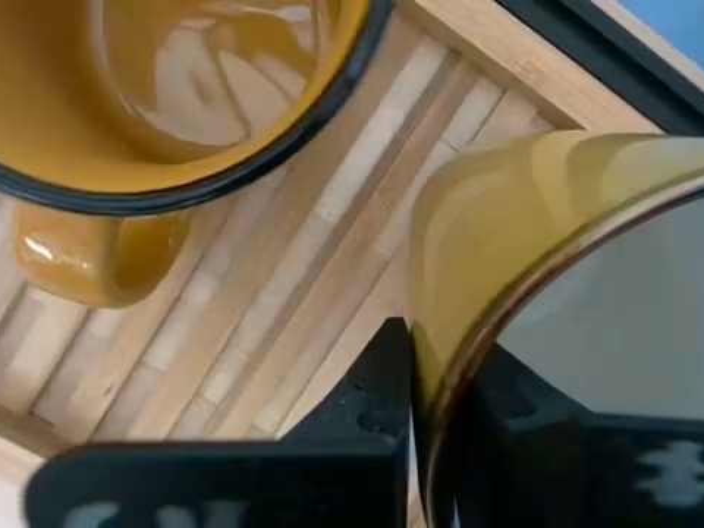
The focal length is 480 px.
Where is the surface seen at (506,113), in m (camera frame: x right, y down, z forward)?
(0.061, -0.060, 0.186)

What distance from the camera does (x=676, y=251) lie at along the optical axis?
0.11 meters

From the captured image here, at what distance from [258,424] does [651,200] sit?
0.18 m

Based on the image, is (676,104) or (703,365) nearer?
(703,365)

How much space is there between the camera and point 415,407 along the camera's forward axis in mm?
82

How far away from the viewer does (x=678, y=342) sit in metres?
0.12

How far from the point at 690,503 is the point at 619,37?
0.19 m

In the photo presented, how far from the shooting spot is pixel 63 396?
20.1 centimetres

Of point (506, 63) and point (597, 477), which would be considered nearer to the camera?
point (597, 477)

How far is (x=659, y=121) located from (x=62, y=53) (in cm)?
21.2

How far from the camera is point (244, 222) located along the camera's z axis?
0.19 metres

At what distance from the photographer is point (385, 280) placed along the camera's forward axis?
19.5 cm

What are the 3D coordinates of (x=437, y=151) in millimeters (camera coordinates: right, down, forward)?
(34, -45, 188)

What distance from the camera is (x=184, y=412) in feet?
0.66

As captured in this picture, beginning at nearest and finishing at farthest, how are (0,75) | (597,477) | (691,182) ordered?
(597,477) < (691,182) < (0,75)

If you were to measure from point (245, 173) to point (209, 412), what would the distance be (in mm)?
138

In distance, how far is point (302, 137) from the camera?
96mm
